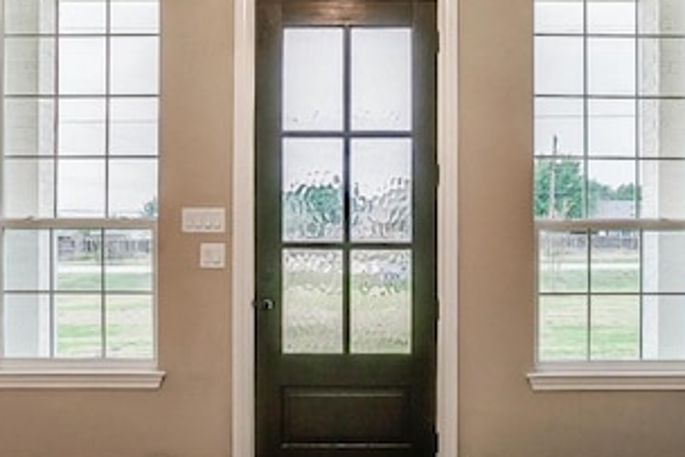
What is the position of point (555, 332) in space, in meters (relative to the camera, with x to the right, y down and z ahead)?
(1.07, 0.52, 3.92)

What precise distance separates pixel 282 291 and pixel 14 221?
1.41 m

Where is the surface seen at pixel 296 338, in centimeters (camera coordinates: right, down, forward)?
(-23, 55, 389)

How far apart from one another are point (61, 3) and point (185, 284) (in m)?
1.59

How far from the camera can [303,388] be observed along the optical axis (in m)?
3.89

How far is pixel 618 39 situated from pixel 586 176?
2.34 ft

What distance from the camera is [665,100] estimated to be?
13.0 ft

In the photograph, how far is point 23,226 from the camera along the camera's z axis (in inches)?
157

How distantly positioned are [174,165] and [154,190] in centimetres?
21

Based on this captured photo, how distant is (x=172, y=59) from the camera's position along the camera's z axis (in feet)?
12.7

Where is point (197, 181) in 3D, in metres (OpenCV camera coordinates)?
(-0.71, -0.23, 3.86)

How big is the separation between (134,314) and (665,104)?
114 inches

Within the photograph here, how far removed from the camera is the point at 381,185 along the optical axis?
12.8 ft

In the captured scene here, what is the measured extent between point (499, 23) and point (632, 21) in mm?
714

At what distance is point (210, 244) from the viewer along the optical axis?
3.85 meters

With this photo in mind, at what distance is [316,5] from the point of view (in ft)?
12.8

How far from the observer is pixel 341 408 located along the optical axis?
12.7ft

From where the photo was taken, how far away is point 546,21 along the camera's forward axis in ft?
13.0
